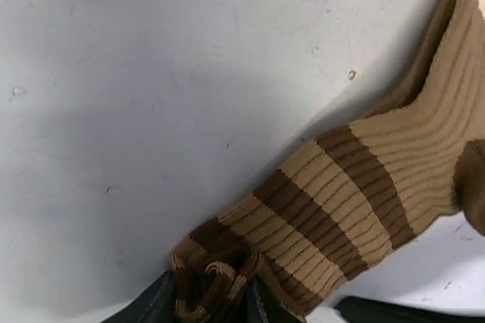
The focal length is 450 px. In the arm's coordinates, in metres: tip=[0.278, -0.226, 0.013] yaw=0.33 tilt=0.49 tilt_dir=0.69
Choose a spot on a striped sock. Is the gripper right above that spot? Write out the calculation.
Striped sock: pixel (214, 289)
Spot straight below the gripper: (211, 281)
Gap right in the picture ≈ -0.002 m
Gap up in the picture ≈ 0.003 m
Picture right, in the arm's axes = (cos(yaw), sin(yaw)) = (cos(0.33), sin(0.33)) = (0.946, 0.324)
Picture up, in the arm's axes = (-sin(yaw), cos(yaw)) = (-0.324, 0.946)
Move = gap right × picture right + gap up × picture up = -0.002 × (0.946, 0.324) + 0.003 × (-0.324, 0.946) = (-0.003, 0.002) m
Target = tip + move = (0.278, -0.226) + (-0.003, 0.002) = (0.275, -0.224) m
Distance to move = √((-0.003)² + 0.002²) = 0.004 m
Lined up (within 0.02 m)? 0.004 < 0.02, so yes
